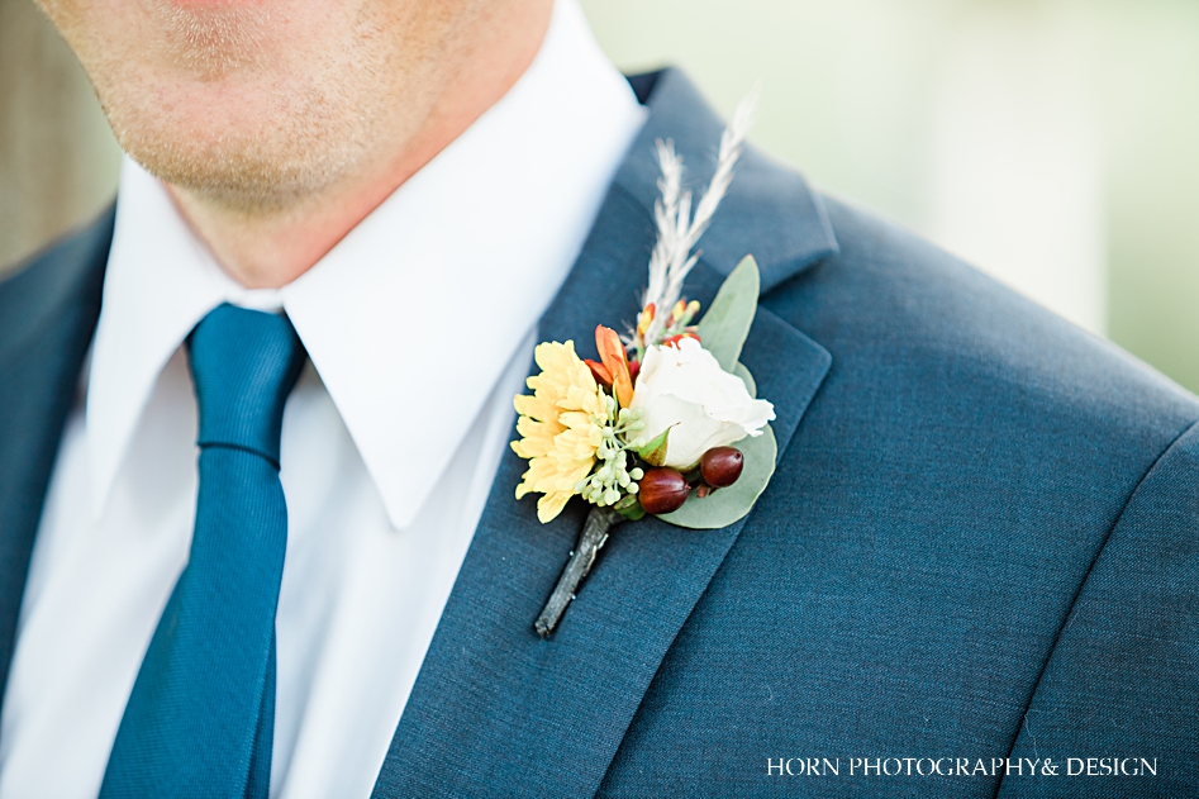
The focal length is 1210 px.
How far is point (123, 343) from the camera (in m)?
0.405
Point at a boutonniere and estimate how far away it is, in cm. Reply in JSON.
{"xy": [652, 399], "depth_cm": 32.5}
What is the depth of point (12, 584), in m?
0.390
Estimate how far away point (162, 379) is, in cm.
40.9
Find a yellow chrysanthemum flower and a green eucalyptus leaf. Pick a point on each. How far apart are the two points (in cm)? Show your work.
Yellow chrysanthemum flower: pixel (558, 427), depth ~ 33.2 cm
Green eucalyptus leaf: pixel (734, 493), depth ~ 33.3 cm
Difference across the image ~ 5.2 cm
Depth difference = 33.3 - 33.2 = 0.1 cm
Straight-line distance = sqrt(difference across the image**2 + depth difference**2) = sqrt(5.2**2 + 0.1**2) = 5.2 cm
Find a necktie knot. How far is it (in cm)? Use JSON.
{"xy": [243, 377], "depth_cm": 37.0}
